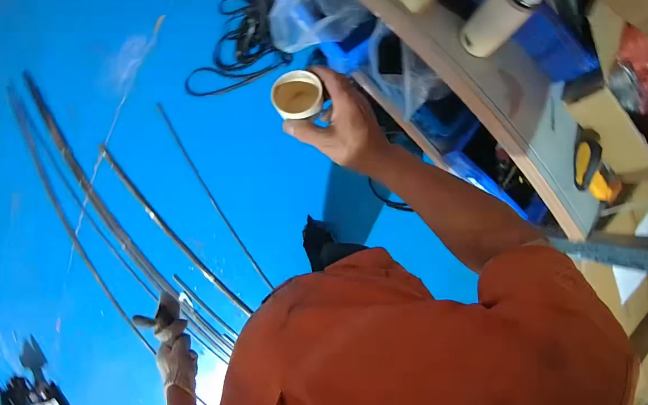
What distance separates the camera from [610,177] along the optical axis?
51.6cm

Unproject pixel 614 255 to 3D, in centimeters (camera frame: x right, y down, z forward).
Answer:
(58.4, 13.8, 49.8)

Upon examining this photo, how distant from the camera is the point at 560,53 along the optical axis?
20.51 inches

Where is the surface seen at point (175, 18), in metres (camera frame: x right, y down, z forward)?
(-0.644, -0.773, 1.214)

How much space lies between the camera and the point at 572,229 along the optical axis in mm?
573

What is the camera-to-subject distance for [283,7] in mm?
803

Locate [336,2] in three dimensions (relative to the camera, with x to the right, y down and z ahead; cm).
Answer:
(3.8, -51.3, 77.4)

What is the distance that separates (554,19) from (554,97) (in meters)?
0.175

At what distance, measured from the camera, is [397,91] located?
0.792m

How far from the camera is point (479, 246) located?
0.375 metres

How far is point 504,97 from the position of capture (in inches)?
22.25

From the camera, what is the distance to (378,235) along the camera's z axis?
1294 mm

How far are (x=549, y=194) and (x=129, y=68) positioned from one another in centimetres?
157.8

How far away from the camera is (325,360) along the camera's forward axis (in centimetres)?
24.6
